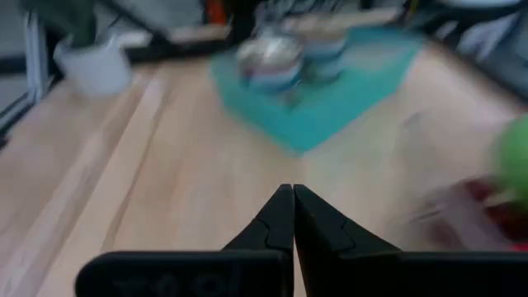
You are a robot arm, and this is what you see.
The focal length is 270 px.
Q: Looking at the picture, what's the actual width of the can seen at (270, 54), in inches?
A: Probably around 3.4 inches.
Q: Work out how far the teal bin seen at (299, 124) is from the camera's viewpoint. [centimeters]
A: 30.5 centimeters from the camera.
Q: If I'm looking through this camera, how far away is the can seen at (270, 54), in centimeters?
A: Around 34.8 centimeters.
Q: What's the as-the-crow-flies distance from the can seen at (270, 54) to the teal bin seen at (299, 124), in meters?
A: Close to 0.110 meters.
